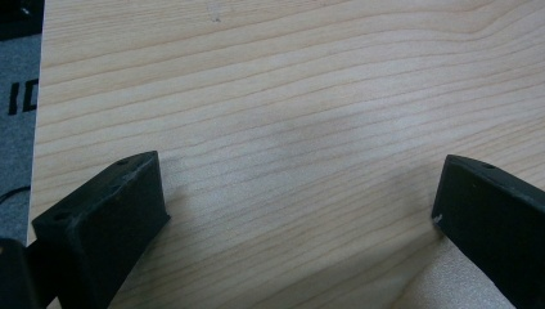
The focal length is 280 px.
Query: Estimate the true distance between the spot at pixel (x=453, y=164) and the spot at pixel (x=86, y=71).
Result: approx. 14.7 centimeters
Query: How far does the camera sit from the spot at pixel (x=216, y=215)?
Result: approx. 9.9 centimeters
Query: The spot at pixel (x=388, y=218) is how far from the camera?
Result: approx. 9.9 centimeters
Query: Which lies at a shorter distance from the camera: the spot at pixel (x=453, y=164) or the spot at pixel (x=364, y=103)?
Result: the spot at pixel (x=453, y=164)
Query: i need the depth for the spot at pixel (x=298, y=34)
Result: approx. 13.3 centimeters
